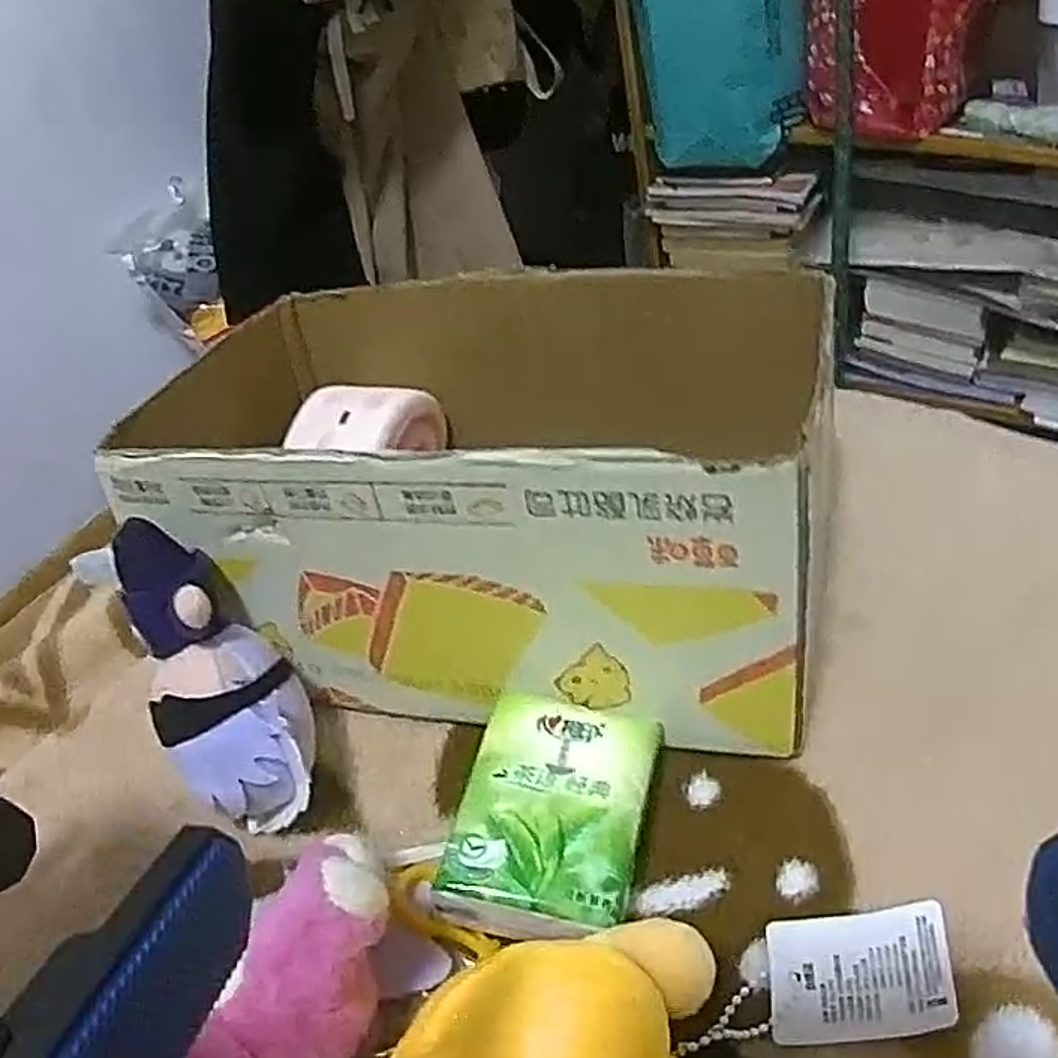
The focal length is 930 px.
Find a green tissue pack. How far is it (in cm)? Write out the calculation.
Pixel: (562, 818)
Edge pixels: (464, 786), (641, 831)
Size in pixels = √((641 − 464)² + (831 − 786)²) = 183 px
Physical size ≈ 5.3 cm
Depth = focal length × physical size / size in pixels = 930 × 5.3 / 183 = 26.9 cm
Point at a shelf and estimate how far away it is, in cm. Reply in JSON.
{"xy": [1045, 159], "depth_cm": 83.3}
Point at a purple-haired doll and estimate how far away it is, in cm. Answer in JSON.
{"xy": [227, 712], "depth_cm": 26.8}
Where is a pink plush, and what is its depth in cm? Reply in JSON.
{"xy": [286, 1013], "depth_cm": 19.4}
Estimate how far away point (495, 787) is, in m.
0.263
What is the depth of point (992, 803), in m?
0.275
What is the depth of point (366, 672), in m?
0.311
